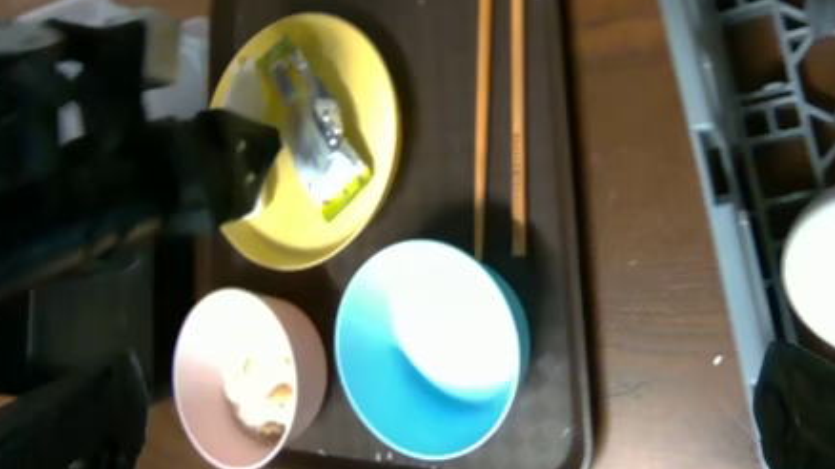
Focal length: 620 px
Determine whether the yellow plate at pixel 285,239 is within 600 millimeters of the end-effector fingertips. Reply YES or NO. YES.
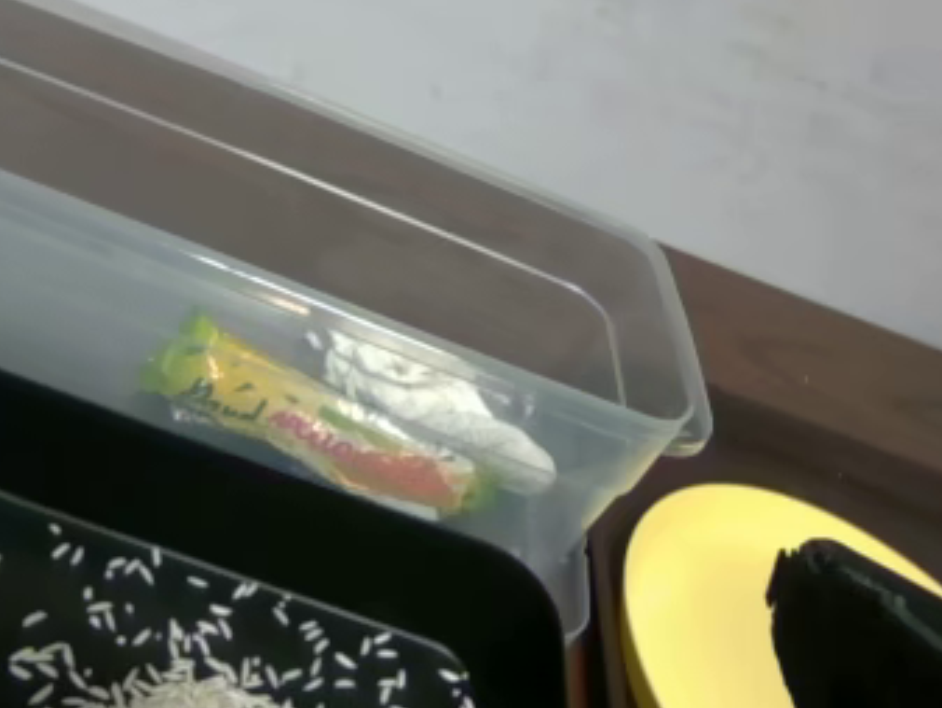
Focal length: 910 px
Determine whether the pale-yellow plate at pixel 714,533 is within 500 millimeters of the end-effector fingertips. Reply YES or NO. YES.
